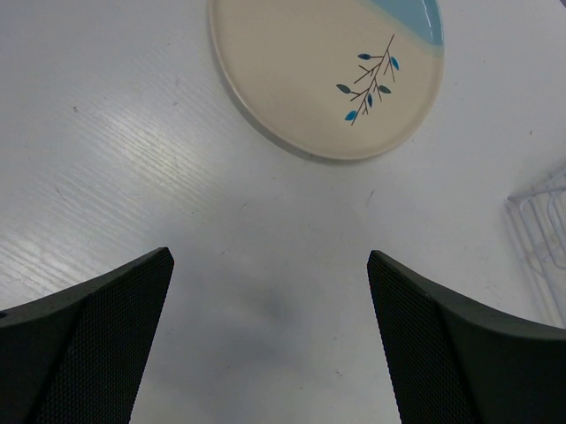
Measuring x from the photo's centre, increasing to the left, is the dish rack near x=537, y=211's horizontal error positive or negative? Negative.
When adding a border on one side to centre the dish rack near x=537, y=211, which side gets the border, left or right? Right.
